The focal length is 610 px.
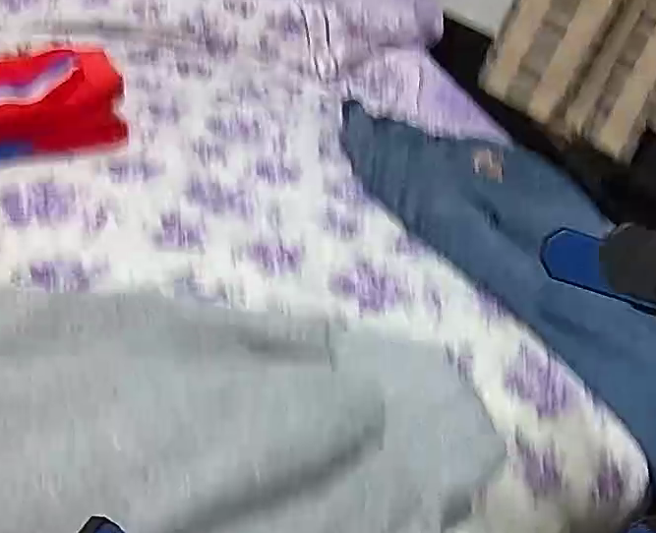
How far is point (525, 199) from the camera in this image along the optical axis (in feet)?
2.23

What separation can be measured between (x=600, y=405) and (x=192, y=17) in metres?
0.76

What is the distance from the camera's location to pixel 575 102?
3.118ft

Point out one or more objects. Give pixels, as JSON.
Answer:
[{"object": "grey pants", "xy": [183, 479]}]

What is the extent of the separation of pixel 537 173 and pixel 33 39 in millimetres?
678

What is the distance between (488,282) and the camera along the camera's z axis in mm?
533

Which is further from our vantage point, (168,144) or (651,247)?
(168,144)

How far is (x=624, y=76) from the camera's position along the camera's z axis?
0.90 meters

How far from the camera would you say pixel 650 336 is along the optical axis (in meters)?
0.50

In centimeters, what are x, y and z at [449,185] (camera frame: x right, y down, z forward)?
(13.6, -9.3, 67.2)

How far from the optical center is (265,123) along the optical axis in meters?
0.71

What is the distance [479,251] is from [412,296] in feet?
0.37

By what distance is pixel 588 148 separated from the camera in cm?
99.1

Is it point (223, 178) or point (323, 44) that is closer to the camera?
point (223, 178)

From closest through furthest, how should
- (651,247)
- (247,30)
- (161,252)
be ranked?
(651,247) → (161,252) → (247,30)

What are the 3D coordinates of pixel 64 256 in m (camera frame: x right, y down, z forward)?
(-0.180, -0.012, 0.389)

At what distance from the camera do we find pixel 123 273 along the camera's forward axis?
0.39m

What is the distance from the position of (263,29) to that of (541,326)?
26.09 inches
